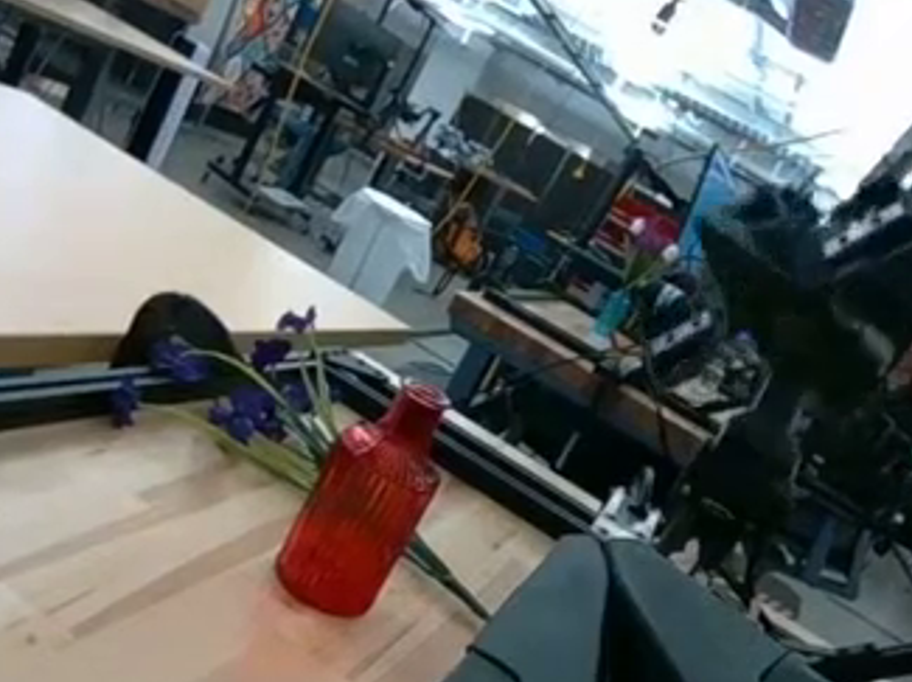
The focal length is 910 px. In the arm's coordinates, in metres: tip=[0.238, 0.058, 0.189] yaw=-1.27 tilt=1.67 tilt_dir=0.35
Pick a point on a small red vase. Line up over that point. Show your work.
Small red vase: at (383, 478)
Going straight down, the gripper lands: below the picture
Gap right in the picture: about -0.033 m
Gap up in the picture: about 0.363 m
Picture right, in the arm's axes = (cos(yaw), sin(yaw)) = (cos(-1.27), sin(-1.27)) = (0.296, -0.955)
Picture up, in the arm's axes = (-sin(yaw), cos(yaw)) = (0.955, 0.296)
Move = gap right * picture right + gap up * picture up = -0.033 * (0.296, -0.955) + 0.363 * (0.955, 0.296) = (0.337, 0.139) m
Goal = tip + move = (0.238, 0.058) + (0.337, 0.139) = (0.575, 0.197) m
Length of the move = sqrt(0.337^2 + 0.139^2) = 0.365 m
Lined up to begin with (within 0.02 m)? 0.365 >= 0.02, so no
